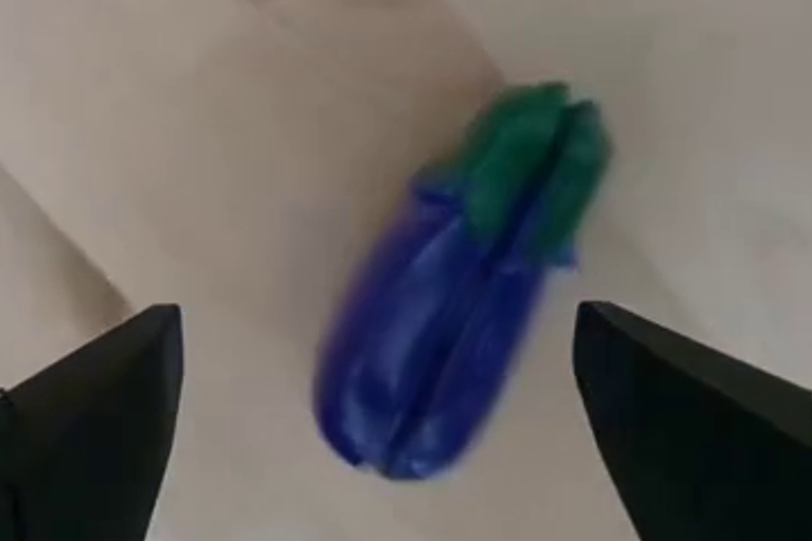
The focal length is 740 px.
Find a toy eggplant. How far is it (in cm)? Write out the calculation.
Position in the image: (435, 308)
Opposite edges: (360, 465), (559, 84)
Size in pixels = √((559 − 360)² + (465 − 84)²) = 430 px
Physical size ≈ 7.2 cm
Distance = focal length × physical size / size in pixels = 740 × 7.2 / 430 = 12.4 cm
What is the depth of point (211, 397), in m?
0.17
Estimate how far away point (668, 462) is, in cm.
8.2
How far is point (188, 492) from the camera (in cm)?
18.1
